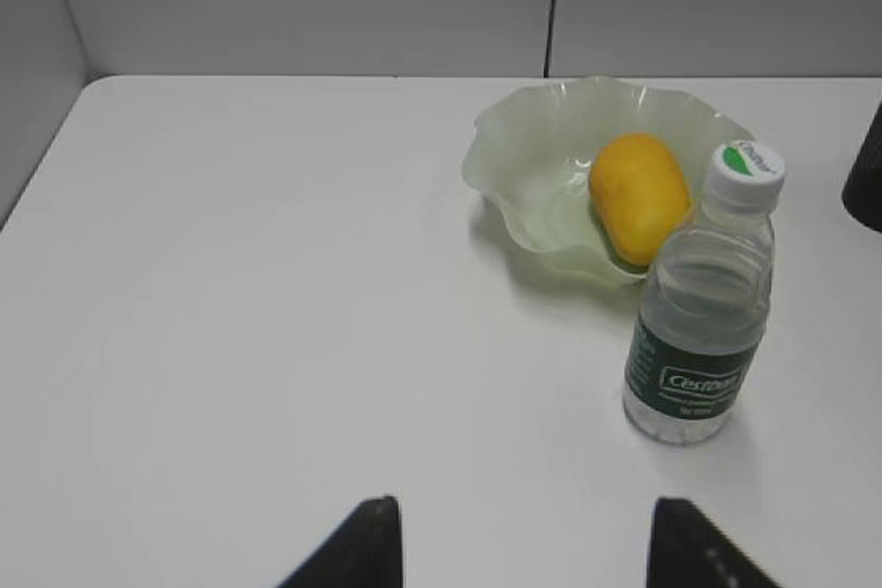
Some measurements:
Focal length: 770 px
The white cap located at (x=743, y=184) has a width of 29 mm.
